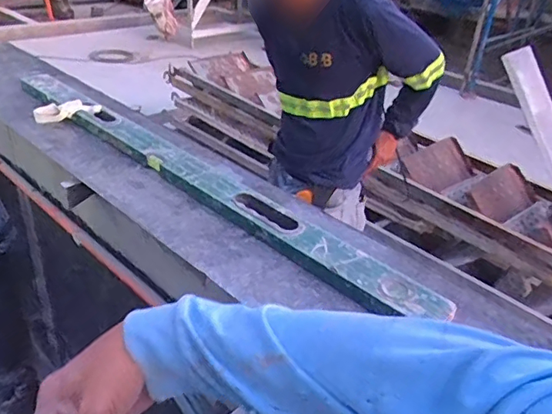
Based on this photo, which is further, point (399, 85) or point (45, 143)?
point (399, 85)

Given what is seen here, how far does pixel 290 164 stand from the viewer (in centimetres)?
162.7

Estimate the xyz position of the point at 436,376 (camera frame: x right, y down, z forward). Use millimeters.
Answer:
(95, 101, 300)

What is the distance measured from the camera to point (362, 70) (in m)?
1.403

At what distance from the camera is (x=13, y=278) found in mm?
1553

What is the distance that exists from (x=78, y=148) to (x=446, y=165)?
1.871 metres

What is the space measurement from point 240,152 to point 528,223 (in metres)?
1.535

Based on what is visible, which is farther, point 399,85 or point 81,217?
point 399,85

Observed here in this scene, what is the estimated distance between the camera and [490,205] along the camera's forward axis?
2.085 metres

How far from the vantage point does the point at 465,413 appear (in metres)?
0.288

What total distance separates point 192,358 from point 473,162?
2.267m

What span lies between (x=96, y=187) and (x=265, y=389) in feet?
1.713

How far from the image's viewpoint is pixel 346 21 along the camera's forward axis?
1329 mm

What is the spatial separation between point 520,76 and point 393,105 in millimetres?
698

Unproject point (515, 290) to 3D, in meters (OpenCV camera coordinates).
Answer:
(1.035, 0.361, 2.189)

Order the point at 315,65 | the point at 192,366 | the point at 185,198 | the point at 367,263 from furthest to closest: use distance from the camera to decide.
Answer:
the point at 315,65 → the point at 185,198 → the point at 367,263 → the point at 192,366

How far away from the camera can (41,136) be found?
3.069 feet

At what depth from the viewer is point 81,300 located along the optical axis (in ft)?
4.192

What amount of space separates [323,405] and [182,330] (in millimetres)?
118

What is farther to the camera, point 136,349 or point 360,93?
point 360,93

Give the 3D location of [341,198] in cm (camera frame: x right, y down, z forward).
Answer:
(19.7, -2.7, 152.3)

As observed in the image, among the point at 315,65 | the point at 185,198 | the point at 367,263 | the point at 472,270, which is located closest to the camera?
the point at 367,263

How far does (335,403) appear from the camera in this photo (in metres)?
0.327
